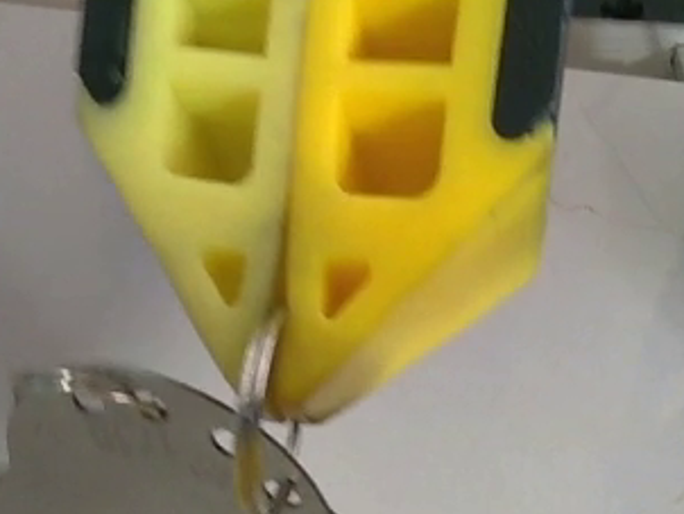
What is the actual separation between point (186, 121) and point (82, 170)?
391mm

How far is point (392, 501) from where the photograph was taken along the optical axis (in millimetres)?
295

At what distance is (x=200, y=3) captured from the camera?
3.69 inches

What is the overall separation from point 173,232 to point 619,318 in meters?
0.32

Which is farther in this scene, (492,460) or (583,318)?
(583,318)

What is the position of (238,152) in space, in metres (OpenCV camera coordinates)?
(-0.011, -0.011, 0.098)

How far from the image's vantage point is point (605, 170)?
49.5 centimetres

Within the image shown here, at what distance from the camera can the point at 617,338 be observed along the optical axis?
1.221 ft

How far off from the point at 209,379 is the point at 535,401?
125 mm

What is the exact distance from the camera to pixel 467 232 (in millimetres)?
85

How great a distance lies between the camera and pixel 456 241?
0.280 ft

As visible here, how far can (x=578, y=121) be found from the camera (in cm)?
54.7

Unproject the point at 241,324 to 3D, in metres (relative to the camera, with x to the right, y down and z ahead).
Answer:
(-0.010, 0.007, 0.090)

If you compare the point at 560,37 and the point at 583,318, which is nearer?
the point at 560,37

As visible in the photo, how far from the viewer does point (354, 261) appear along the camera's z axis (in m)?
0.09

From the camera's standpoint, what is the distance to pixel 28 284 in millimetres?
383

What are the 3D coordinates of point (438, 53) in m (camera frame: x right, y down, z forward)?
(0.010, -0.021, 0.091)

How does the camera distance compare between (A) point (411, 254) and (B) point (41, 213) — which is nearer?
(A) point (411, 254)

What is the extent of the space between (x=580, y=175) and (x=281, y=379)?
428mm

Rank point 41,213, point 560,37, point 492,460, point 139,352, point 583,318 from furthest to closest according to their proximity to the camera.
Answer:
point 41,213, point 583,318, point 139,352, point 492,460, point 560,37

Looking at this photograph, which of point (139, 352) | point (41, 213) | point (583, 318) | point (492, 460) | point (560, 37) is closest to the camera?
point (560, 37)

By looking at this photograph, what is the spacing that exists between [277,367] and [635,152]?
1.532ft

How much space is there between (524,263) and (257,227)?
0.094 feet
